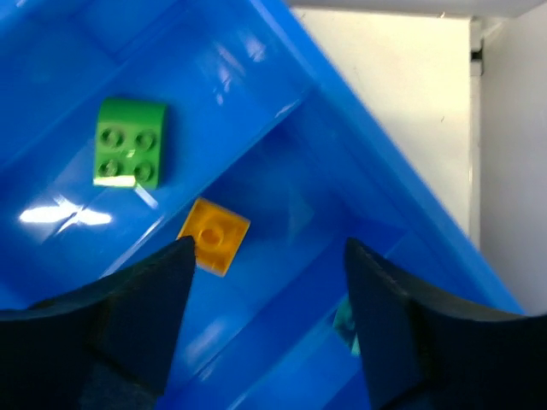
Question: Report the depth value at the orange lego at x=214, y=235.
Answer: ~181 millimeters

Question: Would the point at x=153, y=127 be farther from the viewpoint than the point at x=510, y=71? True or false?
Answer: False

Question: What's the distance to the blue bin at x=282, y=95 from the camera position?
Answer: ~166 millimeters

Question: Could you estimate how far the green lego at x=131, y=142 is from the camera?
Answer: ~171 millimeters

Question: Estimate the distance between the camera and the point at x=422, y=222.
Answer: ~147 millimeters

